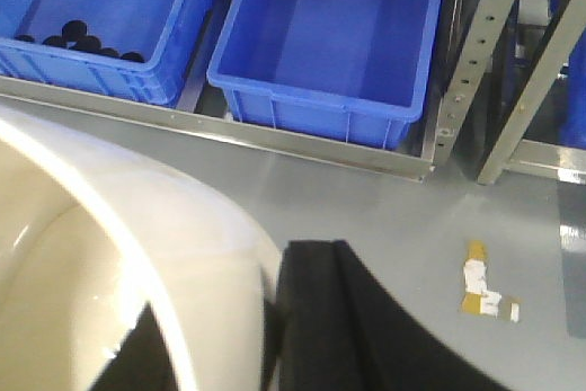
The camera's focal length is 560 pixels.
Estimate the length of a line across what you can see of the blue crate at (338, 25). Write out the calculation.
Actual size ≈ 36.3 cm
Opposite edges: (231, 7), (432, 41)
Size in the image = √((432 − 231)² + (41 − 7)²) = 204 px
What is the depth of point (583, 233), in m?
1.103
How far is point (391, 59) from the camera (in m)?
1.116
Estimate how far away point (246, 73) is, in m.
1.124
